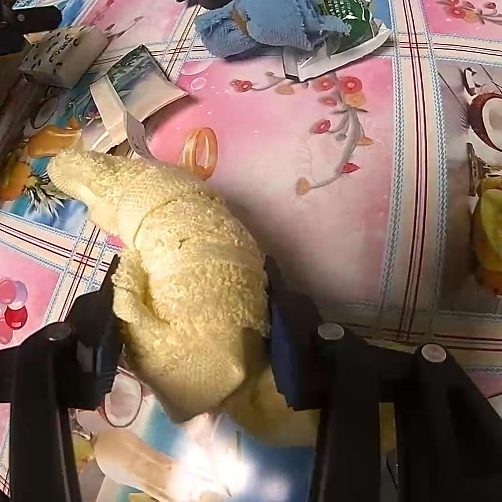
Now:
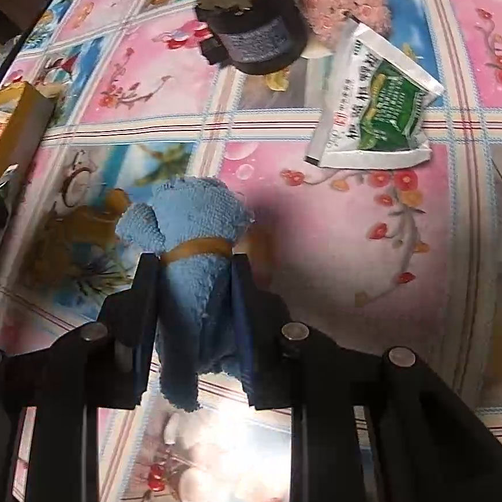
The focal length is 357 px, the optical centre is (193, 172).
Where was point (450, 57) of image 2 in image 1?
out of view
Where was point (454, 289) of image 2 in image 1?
[402, 180]
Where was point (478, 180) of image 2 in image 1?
[424, 87]
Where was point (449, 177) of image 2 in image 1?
[394, 83]
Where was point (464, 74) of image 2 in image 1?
[414, 8]
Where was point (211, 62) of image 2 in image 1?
[179, 0]
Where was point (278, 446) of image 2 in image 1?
hidden
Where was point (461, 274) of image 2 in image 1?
[409, 166]
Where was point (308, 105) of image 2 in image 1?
hidden
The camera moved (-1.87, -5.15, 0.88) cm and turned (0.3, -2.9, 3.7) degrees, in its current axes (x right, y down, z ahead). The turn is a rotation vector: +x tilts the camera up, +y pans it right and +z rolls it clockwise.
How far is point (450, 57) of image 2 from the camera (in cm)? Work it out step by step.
Same point in image 1: out of view, so can't triangulate
Depth ≈ 16.2 cm
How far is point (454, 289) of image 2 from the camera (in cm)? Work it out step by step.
Same point in image 1: (402, 180)
Lens distortion: too large to triangulate
Depth ≈ 11.5 cm
